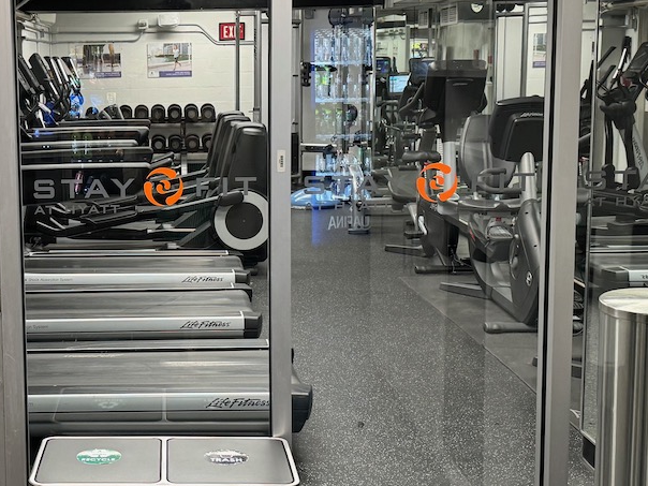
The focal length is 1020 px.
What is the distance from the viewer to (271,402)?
2.89 m

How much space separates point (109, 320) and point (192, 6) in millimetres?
1446

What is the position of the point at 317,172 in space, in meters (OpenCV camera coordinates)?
(-0.03, -0.21, 3.03)

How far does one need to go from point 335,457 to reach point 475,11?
166cm

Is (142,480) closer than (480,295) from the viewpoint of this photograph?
Yes

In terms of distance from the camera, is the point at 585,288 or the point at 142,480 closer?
the point at 142,480

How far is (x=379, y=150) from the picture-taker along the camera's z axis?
311 centimetres

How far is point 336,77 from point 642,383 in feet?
4.03

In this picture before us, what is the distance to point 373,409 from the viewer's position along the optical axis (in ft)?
11.1

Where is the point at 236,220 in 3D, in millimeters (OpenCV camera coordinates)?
(-274, -70, 3175)

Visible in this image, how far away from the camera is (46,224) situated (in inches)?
114

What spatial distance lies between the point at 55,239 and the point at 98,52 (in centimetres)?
59

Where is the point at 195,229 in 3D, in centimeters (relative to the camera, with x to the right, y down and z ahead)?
(-42, -5, 331)

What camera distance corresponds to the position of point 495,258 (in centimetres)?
317

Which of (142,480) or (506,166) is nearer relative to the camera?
(142,480)

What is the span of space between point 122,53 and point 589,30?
1280mm

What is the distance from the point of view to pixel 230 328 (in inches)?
162

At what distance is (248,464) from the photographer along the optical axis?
8.55ft

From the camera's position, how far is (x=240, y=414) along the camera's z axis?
3.71m

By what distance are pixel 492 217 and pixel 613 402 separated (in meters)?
0.64

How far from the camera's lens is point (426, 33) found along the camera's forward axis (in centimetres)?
304
